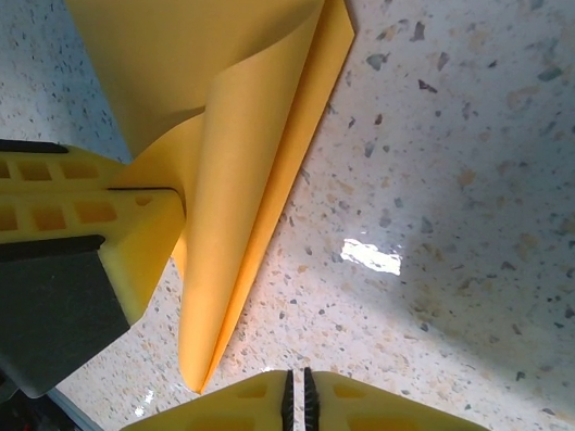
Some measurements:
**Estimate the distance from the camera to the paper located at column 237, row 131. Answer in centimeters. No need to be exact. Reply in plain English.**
From the lens, the paper located at column 237, row 131 is about 9 cm away.

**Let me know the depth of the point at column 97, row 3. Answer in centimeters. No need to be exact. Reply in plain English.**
The distance from the camera to the point at column 97, row 3 comes out to 14 cm.

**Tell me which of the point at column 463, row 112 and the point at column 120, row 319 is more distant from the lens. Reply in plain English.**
Looking at the point at column 463, row 112 and the point at column 120, row 319, the one further back is the point at column 120, row 319.

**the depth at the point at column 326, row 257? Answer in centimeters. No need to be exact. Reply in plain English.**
The scene depth at the point at column 326, row 257 is 11 cm.

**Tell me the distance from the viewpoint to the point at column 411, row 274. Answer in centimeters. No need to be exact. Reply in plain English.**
The estimated depth of the point at column 411, row 274 from the camera is 10 cm.

